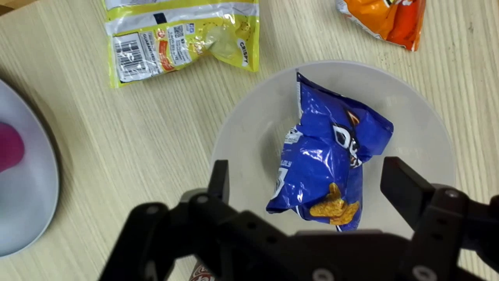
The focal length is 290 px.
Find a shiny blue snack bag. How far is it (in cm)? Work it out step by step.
Location: (323, 156)
Edges: (315, 221), (346, 97)
Size in pixels = sqrt((346 - 315)^2 + (221 - 97)^2) = 128 px
Real size: about 11.1 cm
Depth = focal length * real size / size in pixels = 290 * 11.1 / 128 = 25.1 cm
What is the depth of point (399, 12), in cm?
26.2
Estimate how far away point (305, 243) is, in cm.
8.8
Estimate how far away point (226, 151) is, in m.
0.308
